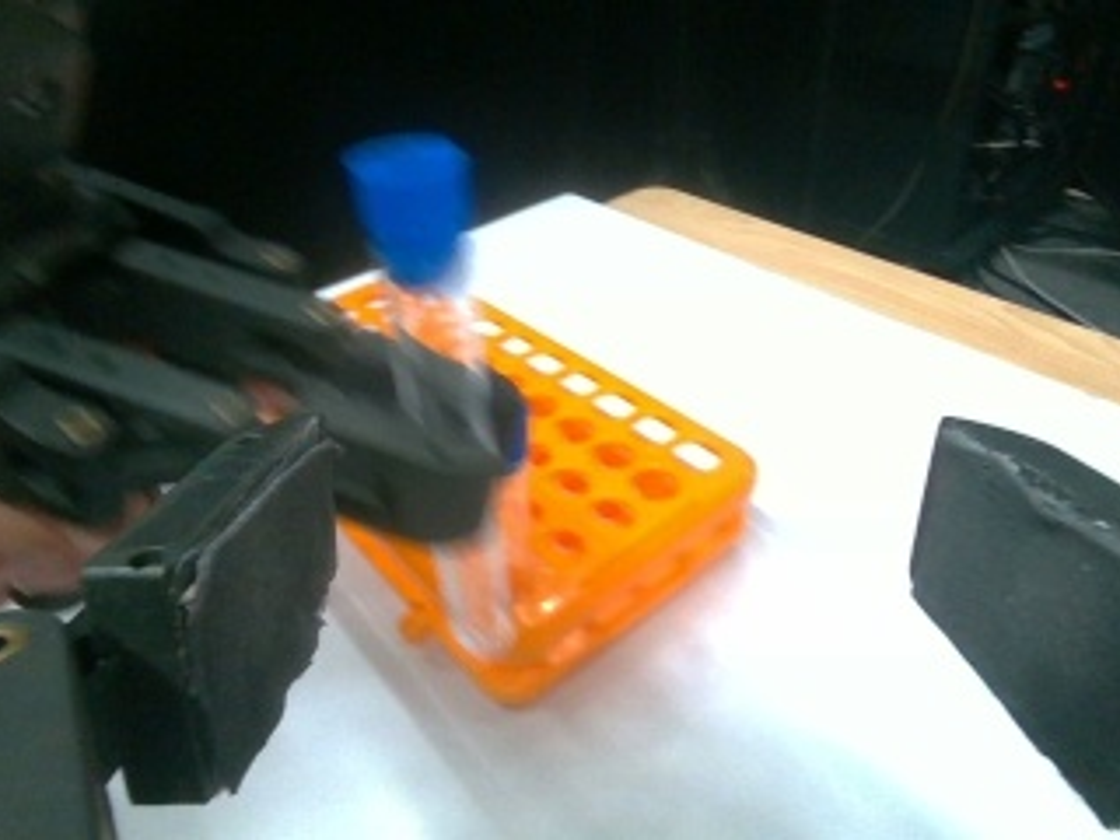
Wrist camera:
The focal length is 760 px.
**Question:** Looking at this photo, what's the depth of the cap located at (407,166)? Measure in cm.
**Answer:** 10.6 centimetres

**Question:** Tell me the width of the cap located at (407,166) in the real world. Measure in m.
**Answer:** 0.016 metres

